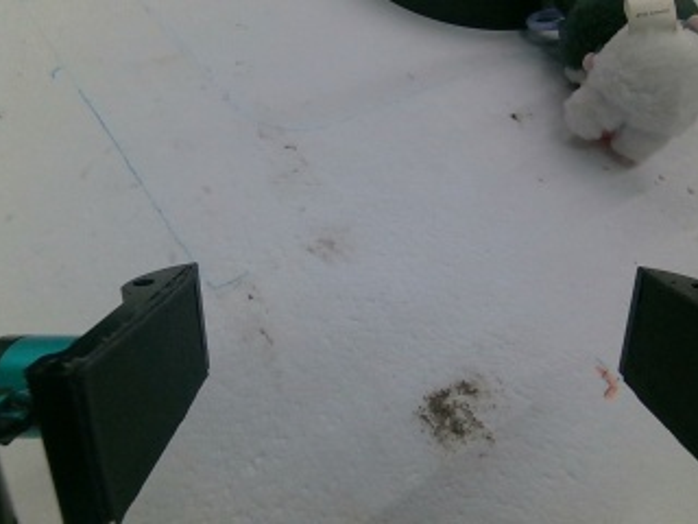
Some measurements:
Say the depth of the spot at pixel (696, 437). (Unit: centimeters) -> roughly 7.8 centimeters
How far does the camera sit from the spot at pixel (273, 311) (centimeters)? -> roughly 16.1 centimeters
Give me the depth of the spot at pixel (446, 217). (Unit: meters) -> roughly 0.192 meters
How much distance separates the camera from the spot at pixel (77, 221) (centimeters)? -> roughly 17.5 centimeters
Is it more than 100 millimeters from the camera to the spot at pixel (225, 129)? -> yes
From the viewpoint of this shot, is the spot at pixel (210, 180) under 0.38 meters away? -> yes
